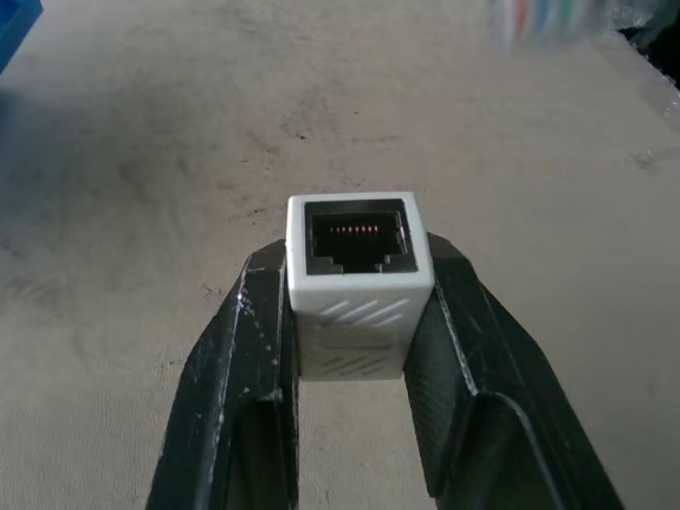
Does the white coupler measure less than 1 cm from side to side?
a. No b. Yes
a
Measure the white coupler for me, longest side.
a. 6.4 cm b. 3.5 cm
b
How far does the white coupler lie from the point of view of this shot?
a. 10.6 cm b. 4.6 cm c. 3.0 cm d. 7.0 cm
d
